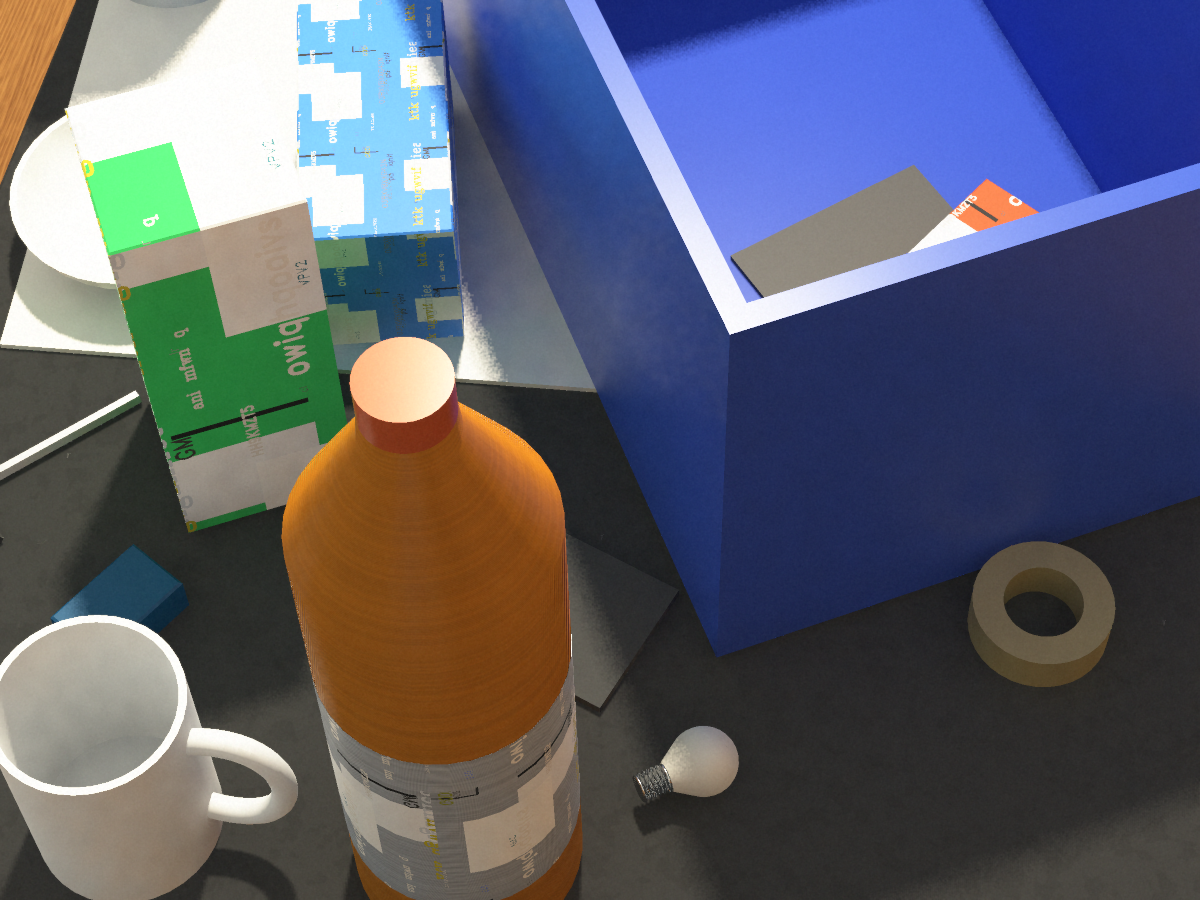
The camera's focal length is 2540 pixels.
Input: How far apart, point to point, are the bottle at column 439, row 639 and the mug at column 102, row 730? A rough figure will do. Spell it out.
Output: twenty-eight centimetres
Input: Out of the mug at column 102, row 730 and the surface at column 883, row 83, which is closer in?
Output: the mug at column 102, row 730
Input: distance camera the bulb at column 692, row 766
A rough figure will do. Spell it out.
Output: ninety-seven centimetres
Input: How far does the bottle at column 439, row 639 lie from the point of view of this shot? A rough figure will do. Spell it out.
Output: seventy-seven centimetres
